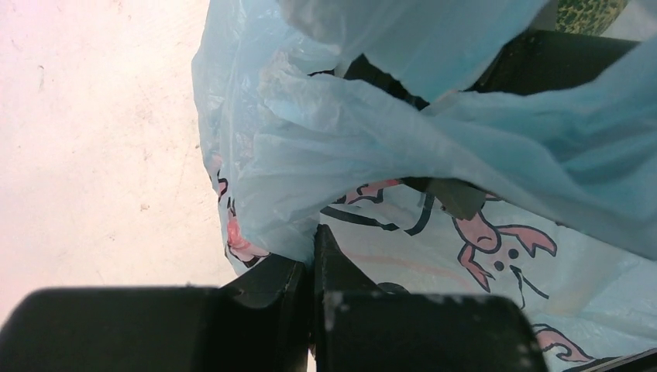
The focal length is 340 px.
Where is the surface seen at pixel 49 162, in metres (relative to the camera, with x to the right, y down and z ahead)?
(-0.247, -0.025, 0.295)

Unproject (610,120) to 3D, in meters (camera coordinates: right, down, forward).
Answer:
(0.072, -0.018, 0.083)

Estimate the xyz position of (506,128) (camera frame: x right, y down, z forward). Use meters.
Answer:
(0.052, -0.018, 0.096)

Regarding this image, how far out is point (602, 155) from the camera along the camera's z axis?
0.085 m

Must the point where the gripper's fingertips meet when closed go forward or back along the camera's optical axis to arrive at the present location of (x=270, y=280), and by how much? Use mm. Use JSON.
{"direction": "back", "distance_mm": 67}

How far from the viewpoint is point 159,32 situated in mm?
278

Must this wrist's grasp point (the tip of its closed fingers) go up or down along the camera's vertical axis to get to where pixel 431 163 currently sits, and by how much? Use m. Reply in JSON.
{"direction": "up", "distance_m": 0.025}

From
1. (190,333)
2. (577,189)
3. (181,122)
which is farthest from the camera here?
(181,122)

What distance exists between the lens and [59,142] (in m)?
0.293

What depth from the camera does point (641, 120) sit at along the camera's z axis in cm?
8.0

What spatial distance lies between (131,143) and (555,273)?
0.345 metres

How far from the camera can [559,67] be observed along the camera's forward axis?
0.096 meters

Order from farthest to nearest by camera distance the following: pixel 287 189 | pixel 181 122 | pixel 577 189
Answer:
pixel 181 122, pixel 287 189, pixel 577 189

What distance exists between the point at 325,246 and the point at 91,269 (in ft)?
0.944

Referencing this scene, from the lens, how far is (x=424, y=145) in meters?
0.095

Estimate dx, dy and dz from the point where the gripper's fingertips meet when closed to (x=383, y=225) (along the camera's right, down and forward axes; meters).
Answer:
(0.044, 0.007, 0.080)

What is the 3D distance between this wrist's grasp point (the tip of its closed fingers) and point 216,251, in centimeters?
16.5

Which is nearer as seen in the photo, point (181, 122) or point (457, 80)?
point (457, 80)

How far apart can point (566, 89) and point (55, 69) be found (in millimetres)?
371

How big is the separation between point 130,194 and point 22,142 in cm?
11.3

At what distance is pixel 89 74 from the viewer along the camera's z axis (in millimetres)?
286

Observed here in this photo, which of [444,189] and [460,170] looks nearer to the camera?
[460,170]

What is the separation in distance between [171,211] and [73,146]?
4.22 inches

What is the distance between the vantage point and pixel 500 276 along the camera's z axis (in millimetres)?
232

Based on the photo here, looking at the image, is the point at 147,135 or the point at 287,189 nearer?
the point at 287,189

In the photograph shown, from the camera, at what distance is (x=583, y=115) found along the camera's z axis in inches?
3.37
